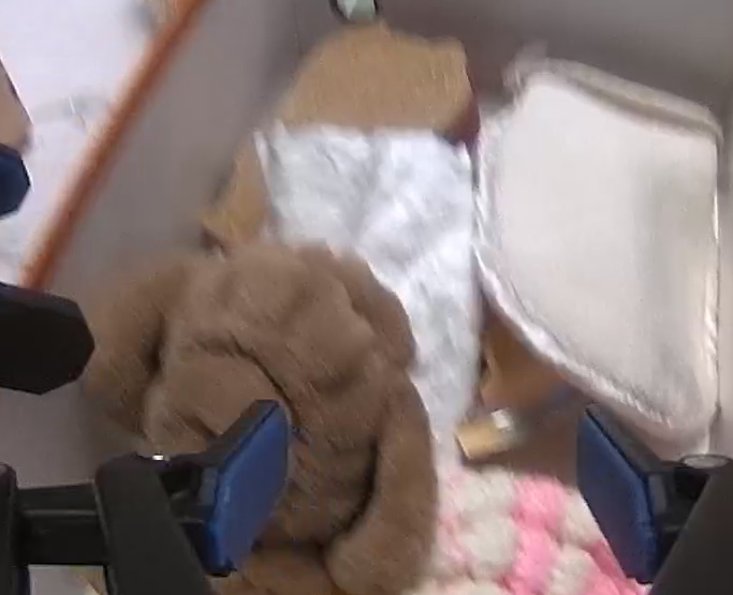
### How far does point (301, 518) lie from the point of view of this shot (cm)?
22.2

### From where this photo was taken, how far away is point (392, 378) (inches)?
8.7

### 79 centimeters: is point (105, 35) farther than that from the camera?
Nope

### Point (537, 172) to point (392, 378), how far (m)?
0.109

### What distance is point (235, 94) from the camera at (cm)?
32.1

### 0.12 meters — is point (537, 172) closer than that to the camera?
Nope

